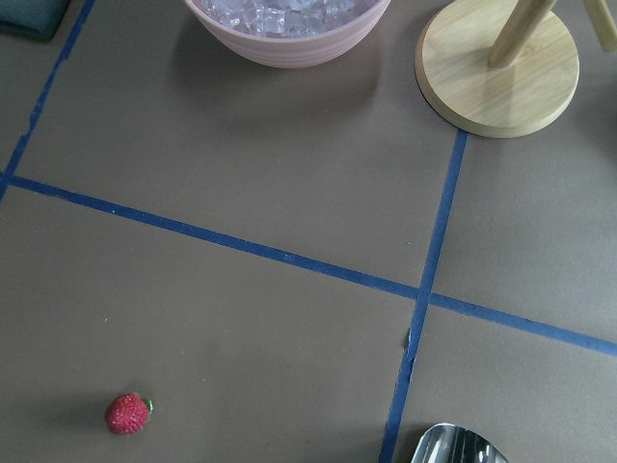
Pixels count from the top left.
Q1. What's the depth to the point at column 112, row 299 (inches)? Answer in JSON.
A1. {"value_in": 15.2}

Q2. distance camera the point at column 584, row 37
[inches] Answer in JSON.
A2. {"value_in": 16.8}

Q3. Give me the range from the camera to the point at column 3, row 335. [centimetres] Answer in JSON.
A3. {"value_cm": 38.4}

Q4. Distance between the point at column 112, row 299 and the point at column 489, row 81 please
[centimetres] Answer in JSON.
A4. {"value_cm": 38.8}

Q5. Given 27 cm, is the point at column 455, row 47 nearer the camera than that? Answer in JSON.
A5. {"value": false}

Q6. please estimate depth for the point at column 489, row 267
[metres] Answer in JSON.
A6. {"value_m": 0.380}

